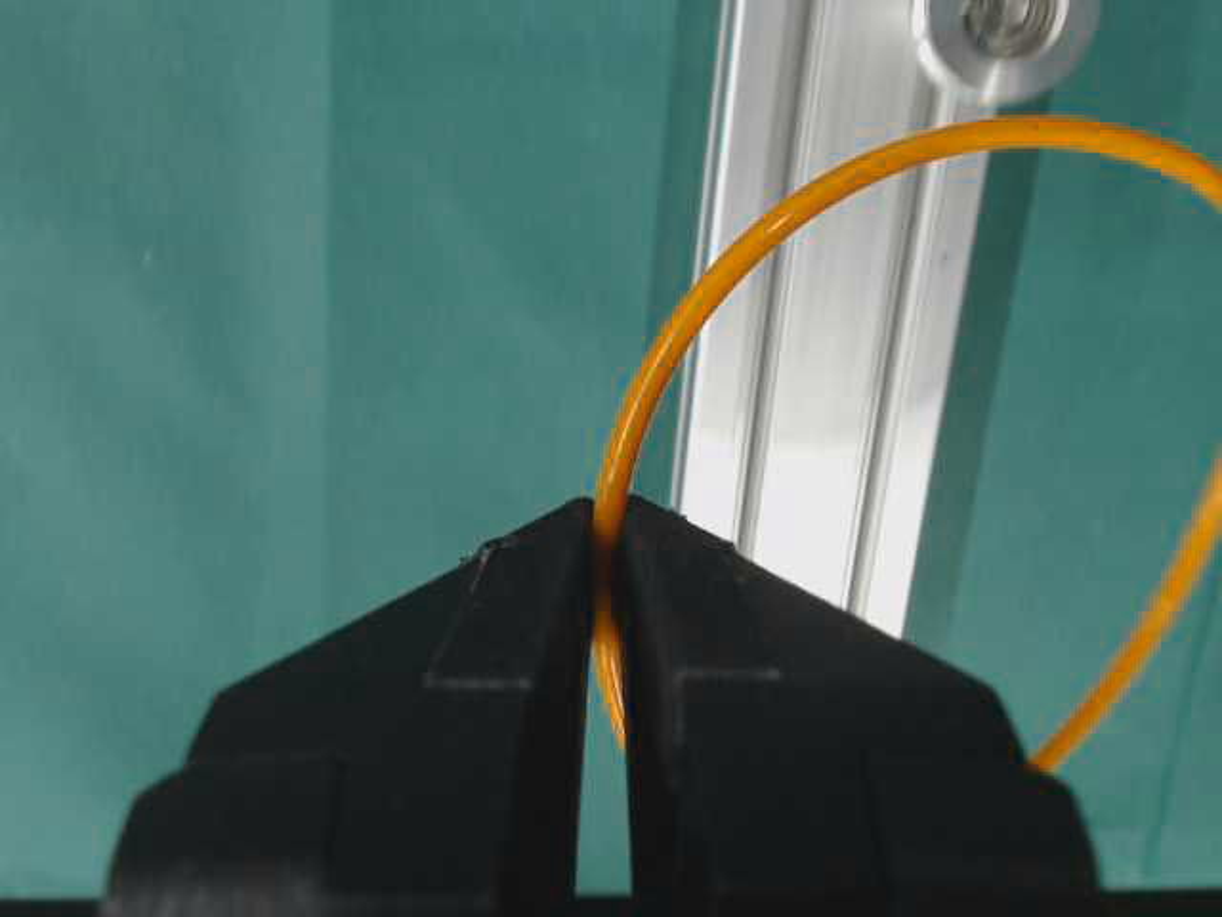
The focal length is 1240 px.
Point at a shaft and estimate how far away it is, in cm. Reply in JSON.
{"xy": [1003, 29], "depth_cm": 22.6}
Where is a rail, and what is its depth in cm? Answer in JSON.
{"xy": [841, 383], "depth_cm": 29.2}
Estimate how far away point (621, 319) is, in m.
0.312
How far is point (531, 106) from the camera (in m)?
0.291
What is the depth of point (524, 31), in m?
0.284
